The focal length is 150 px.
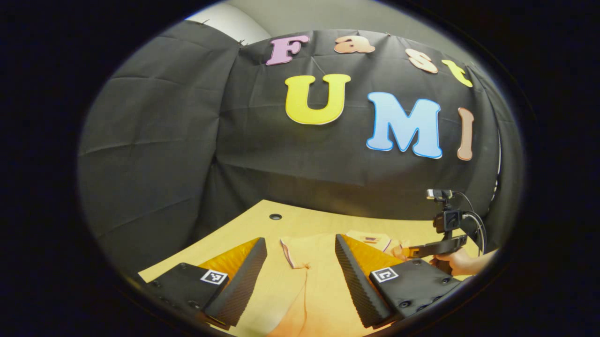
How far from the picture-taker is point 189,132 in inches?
28.76

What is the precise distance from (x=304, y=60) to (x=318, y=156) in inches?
29.62

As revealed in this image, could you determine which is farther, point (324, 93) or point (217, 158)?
point (217, 158)

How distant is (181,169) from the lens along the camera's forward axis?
0.707 meters

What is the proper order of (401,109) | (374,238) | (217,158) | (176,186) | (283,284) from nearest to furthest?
(283,284) < (374,238) < (401,109) < (176,186) < (217,158)

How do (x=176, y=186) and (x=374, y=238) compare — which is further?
(x=176, y=186)

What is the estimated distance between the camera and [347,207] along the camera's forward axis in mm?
708

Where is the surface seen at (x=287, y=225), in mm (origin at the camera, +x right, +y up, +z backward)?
(-55, -251, -590)

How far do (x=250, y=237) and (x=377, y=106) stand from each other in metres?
0.863

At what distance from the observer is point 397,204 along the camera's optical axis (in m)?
0.632

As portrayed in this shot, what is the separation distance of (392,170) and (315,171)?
0.380 m

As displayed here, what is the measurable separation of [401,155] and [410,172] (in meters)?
0.112

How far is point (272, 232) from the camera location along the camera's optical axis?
53.0 centimetres

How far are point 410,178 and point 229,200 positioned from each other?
3.526 feet

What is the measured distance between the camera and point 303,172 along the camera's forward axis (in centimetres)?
74.8

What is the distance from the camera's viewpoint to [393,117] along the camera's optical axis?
583mm

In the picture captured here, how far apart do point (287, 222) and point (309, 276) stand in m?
0.320

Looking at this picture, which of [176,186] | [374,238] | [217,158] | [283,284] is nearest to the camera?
[283,284]

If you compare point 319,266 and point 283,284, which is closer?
point 283,284

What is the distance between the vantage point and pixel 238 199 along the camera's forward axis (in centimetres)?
88.3

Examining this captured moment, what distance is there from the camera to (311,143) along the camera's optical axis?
73.0 centimetres

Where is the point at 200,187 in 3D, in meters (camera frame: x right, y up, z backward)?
(-0.681, -0.112, -0.851)

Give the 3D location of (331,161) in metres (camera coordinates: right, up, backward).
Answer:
(0.149, 0.062, -0.709)
